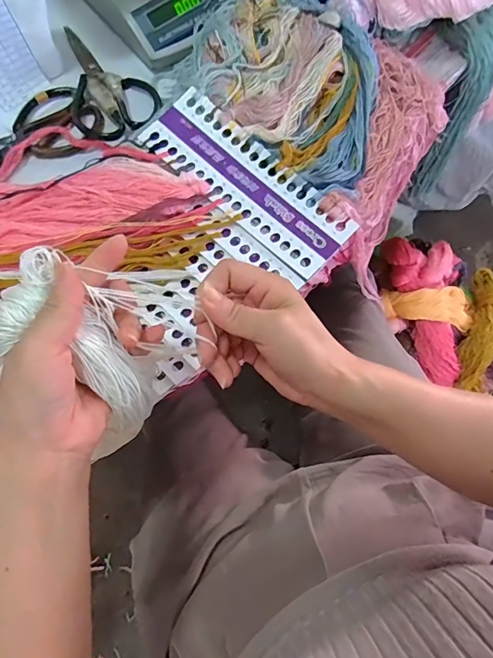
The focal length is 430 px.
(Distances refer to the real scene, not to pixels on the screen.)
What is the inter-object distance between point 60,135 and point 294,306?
421 mm

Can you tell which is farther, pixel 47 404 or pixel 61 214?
pixel 61 214

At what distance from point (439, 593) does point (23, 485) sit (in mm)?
262

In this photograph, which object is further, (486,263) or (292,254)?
(486,263)

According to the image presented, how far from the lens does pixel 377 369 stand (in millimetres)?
304

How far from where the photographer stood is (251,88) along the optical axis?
48.1cm

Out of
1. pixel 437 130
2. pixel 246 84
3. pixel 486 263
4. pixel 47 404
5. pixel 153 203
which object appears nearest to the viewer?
pixel 47 404

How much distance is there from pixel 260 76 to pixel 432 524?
504mm

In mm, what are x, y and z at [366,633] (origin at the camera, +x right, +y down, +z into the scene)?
(76, 194, 274)

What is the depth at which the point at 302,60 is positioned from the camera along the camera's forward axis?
49.4 cm

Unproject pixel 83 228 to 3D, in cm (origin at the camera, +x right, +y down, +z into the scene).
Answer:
(-16.4, -10.1, 43.2)

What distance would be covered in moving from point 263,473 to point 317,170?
36.7cm

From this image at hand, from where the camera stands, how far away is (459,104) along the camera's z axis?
24.17 inches

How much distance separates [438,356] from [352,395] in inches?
26.37

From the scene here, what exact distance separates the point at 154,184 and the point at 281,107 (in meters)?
0.16

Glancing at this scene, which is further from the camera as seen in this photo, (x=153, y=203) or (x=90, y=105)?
(x=90, y=105)

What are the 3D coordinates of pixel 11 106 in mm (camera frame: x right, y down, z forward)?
(-302, -286, 554)

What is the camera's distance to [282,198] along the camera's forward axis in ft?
1.48

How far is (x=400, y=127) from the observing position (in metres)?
0.51

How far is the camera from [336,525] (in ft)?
1.34

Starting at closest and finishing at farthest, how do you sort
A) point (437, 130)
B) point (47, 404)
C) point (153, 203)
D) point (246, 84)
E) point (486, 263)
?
point (47, 404) < point (153, 203) < point (246, 84) < point (437, 130) < point (486, 263)

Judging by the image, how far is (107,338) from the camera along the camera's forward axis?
28.2cm

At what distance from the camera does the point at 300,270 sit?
1.396 feet
